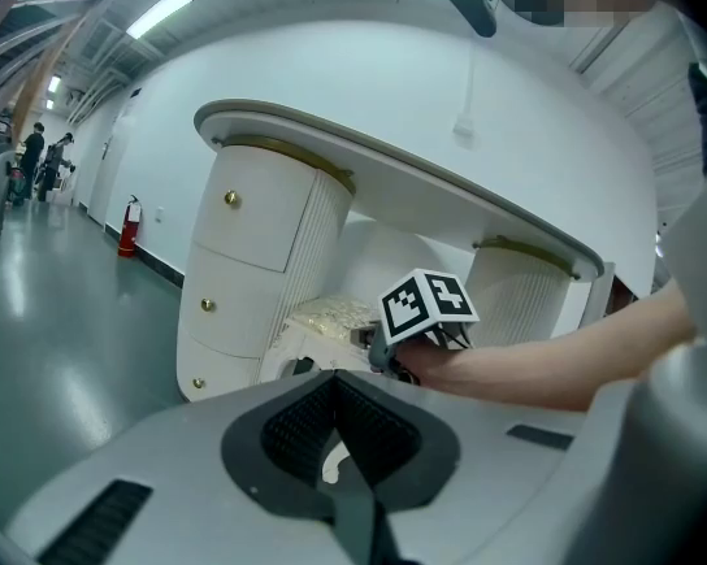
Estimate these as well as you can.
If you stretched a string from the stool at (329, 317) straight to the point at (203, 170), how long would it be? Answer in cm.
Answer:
124.9 centimetres
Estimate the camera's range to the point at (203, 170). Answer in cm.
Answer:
88.9 centimetres
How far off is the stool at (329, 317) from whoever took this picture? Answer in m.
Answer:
0.373 metres
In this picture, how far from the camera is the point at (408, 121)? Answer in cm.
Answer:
75.1 centimetres
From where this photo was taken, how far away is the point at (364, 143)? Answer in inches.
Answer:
11.1 inches
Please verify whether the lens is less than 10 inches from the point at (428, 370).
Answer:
yes
